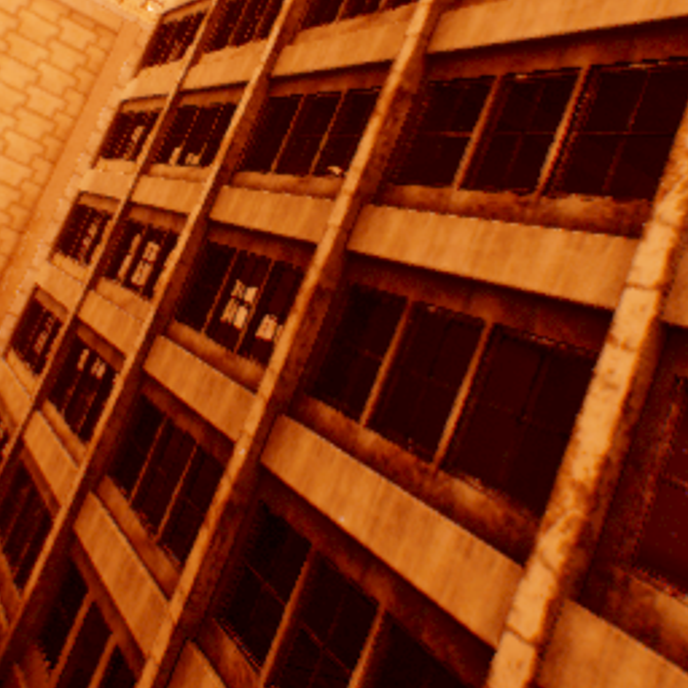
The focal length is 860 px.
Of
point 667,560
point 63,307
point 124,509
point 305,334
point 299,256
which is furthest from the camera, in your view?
point 63,307

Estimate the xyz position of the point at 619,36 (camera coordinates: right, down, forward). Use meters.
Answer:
(2.92, -3.32, 9.24)

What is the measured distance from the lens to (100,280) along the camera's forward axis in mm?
20079

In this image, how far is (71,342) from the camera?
20152 mm

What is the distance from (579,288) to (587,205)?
0.96 metres

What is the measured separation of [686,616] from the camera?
709 cm

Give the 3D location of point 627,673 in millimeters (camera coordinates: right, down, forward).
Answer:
(1916, 2195, 7169)

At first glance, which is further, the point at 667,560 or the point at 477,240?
the point at 667,560

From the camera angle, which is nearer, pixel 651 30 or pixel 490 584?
pixel 490 584

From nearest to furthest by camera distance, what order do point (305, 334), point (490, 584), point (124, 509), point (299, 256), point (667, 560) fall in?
1. point (490, 584)
2. point (305, 334)
3. point (299, 256)
4. point (124, 509)
5. point (667, 560)

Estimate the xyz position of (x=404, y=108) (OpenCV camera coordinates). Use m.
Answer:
(0.84, -3.33, 11.95)

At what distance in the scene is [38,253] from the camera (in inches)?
1708

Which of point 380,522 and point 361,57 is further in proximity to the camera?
point 361,57

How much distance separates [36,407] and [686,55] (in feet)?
53.5

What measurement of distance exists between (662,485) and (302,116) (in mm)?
14154

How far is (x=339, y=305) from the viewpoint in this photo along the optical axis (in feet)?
38.8

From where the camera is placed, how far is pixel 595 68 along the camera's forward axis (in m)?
9.45

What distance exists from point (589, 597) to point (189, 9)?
19641 millimetres

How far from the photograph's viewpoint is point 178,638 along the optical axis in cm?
1183

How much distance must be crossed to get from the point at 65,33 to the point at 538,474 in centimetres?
3665

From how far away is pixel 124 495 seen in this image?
49.5 ft

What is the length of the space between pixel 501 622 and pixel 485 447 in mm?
12641

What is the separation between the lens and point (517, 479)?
572 inches
